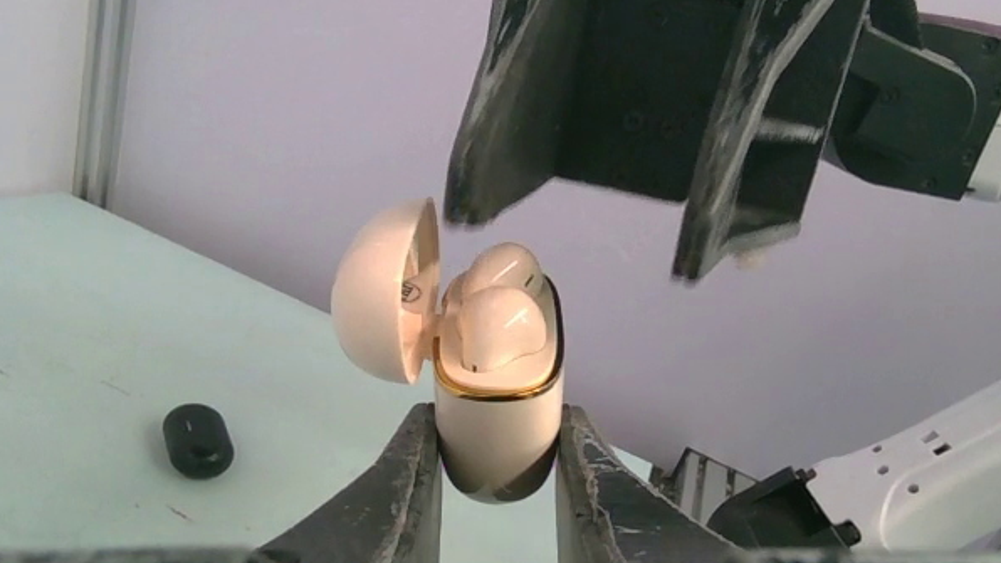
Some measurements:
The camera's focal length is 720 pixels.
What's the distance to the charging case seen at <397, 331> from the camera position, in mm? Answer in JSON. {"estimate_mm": 113}
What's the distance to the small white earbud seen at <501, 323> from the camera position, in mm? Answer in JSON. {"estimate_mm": 119}
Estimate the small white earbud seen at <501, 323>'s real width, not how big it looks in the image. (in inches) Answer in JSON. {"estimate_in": 0.6}
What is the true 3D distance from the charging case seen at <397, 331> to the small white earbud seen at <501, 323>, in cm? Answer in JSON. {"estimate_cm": 1.7}
